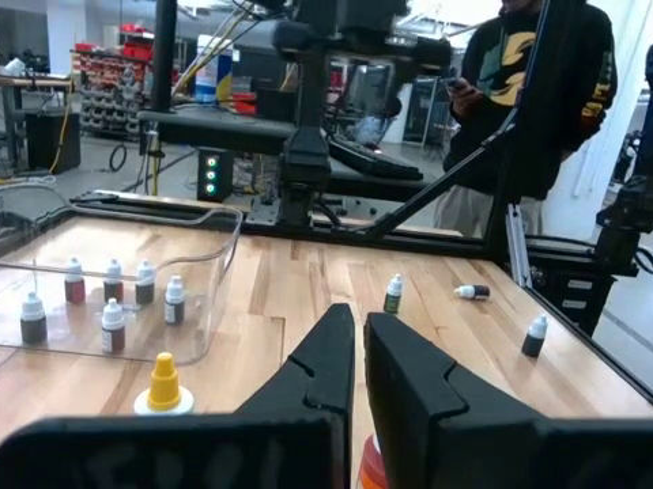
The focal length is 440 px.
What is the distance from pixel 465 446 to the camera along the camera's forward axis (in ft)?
0.162

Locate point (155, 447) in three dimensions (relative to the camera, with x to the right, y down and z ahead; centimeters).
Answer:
(-1.4, 1.6, 3.4)

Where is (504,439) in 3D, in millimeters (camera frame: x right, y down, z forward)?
(17, 19, 42)

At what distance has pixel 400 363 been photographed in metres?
0.075

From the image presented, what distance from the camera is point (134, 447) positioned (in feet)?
0.113

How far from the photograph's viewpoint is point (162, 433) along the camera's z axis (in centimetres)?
3.4

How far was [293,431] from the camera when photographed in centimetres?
3.5

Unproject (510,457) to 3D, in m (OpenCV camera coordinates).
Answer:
(0.017, 0.019, 0.040)

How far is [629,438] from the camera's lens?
0.115 feet

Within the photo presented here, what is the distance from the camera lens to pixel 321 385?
64mm

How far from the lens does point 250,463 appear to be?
0.034 m

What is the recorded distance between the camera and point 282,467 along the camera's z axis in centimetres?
3.5
